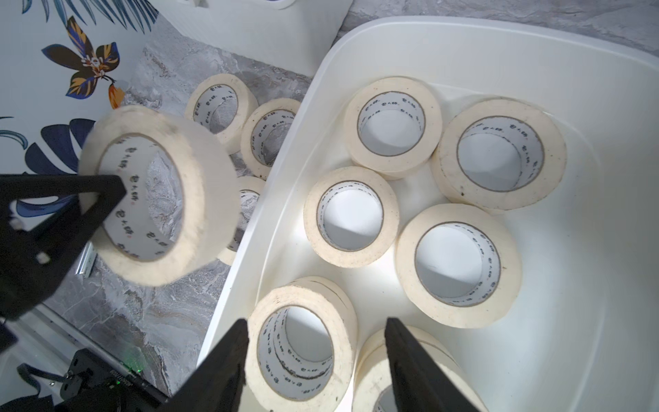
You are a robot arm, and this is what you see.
1. which direction should the robot hand go, and how much, to face the shallow off-white plastic storage box @ (568, 354) straight on
Use a full sentence.
Getting the TCP in line with the shallow off-white plastic storage box @ (568, 354) takes 23.5 cm to the right and 13.0 cm down.
2. how far is the roll @ (127, 138) in front of gripper along the direction its pointing
Use a full sentence.
The fingertips would come level with the roll @ (127, 138) after a forward move of 10.9 cm.
3. Looking at this photo, what's the depth of the shallow off-white plastic storage box @ (568, 354)? Use a full sentence.
The shallow off-white plastic storage box @ (568, 354) is at a depth of 21.8 cm.
4. Would you say the roll @ (127, 138) is left or right of the gripper? Use a full sentence.
The roll @ (127, 138) lies to the gripper's left.
